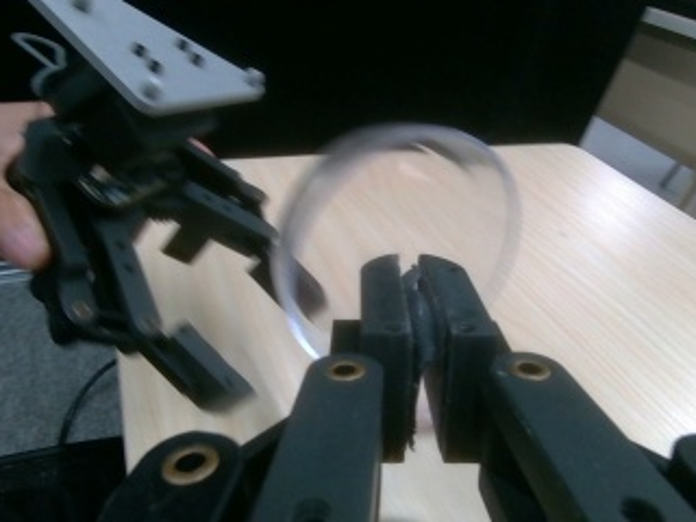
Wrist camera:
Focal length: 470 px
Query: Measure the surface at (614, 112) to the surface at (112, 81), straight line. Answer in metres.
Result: Just about 1.654 metres.
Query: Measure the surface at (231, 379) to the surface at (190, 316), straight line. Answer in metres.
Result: Just about 0.136 metres.
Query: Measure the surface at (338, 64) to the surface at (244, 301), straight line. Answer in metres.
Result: Just about 0.572 metres.
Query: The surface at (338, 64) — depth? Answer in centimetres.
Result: It's 77.1 centimetres away.
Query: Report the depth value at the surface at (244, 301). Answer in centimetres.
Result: Maybe 32.2 centimetres.
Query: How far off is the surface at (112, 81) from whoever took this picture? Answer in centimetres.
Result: That's 15.7 centimetres.
